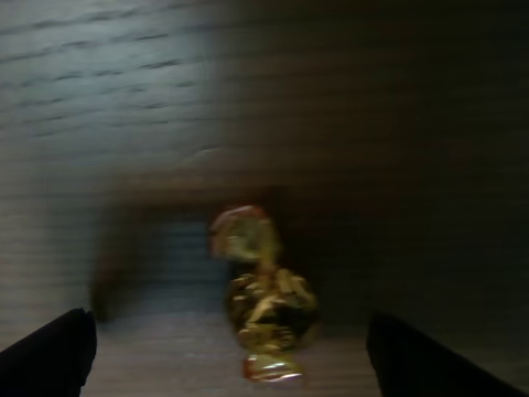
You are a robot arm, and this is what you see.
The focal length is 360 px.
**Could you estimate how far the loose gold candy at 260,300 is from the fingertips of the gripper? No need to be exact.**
Distance is 0.02m.

